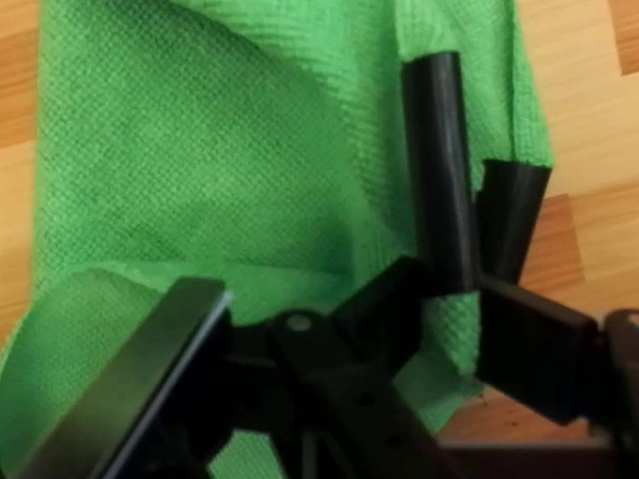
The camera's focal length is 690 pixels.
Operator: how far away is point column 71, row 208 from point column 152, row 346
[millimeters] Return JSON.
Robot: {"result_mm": 105}
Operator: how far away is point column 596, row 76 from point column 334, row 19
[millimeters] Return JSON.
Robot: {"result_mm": 90}
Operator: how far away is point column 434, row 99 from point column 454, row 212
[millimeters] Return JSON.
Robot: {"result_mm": 25}
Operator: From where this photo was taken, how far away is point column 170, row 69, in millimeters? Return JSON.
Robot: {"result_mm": 203}
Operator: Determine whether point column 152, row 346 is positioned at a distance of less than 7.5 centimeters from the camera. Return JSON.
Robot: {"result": false}
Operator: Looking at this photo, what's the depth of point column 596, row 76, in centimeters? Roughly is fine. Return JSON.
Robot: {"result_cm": 21}
